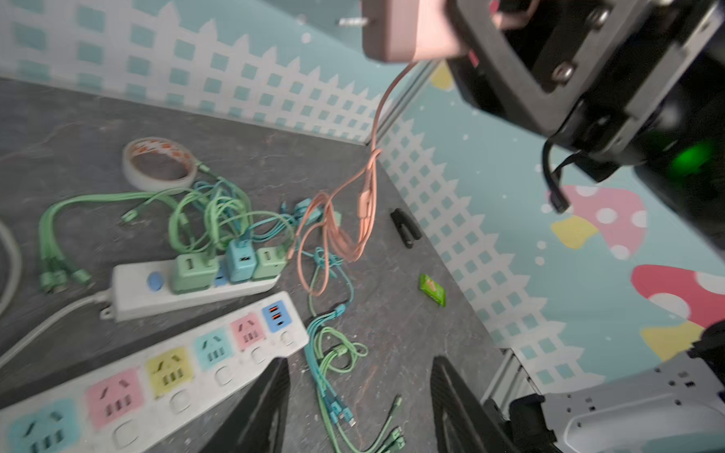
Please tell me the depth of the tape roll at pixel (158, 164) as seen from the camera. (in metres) 0.414 m
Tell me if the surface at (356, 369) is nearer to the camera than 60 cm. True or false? true
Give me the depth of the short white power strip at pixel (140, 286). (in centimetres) 29.2 cm
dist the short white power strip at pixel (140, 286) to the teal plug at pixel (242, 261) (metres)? 0.105 m
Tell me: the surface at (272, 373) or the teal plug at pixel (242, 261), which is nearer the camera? the surface at (272, 373)
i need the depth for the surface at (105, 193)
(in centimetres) 34.7 cm
